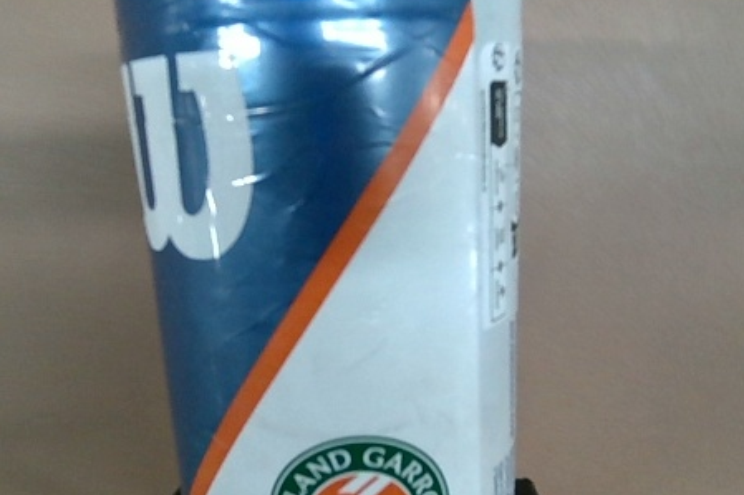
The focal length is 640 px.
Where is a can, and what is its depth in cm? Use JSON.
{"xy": [320, 27], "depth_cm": 9.3}
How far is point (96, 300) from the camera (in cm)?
22.9
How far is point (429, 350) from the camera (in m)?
0.109
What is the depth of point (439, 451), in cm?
11.3
